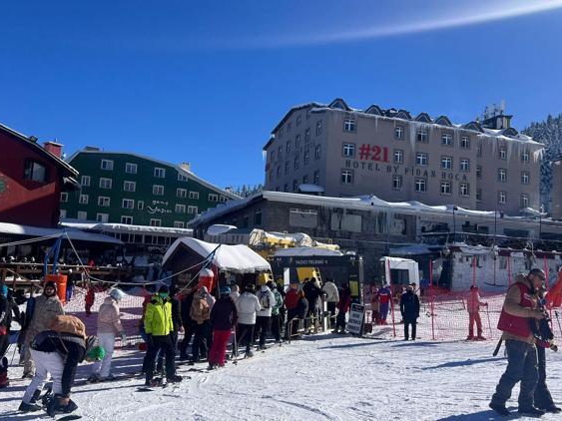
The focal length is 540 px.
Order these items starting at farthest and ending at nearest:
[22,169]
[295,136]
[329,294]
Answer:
[295,136] > [22,169] > [329,294]

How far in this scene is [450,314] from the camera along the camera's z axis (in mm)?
20704

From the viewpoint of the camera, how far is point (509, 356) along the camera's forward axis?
20.7 feet

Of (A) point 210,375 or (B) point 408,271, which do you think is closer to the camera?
(A) point 210,375

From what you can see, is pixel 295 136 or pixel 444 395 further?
pixel 295 136

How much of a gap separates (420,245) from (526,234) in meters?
11.4

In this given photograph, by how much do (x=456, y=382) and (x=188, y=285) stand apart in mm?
7569

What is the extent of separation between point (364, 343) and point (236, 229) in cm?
1017

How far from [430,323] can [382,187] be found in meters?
24.2

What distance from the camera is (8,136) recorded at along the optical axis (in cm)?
3193

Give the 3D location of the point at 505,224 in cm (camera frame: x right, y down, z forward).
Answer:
(1595, 103, 3802)

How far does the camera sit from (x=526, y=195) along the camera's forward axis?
47.7 metres

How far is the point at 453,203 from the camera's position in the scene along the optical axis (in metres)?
43.3

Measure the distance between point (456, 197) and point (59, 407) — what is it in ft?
134

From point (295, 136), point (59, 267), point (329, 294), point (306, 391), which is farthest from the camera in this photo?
point (295, 136)

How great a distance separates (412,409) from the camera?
22.4ft

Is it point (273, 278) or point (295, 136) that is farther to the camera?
point (295, 136)

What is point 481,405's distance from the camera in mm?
6938

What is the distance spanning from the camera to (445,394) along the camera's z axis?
7.70m

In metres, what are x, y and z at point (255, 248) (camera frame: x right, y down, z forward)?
(-0.96, 1.44, 20.40)

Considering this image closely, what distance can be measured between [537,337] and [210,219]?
3804cm

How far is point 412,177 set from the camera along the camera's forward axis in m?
42.5

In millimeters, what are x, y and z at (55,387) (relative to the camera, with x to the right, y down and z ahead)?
(-2591, 2038, 6353)
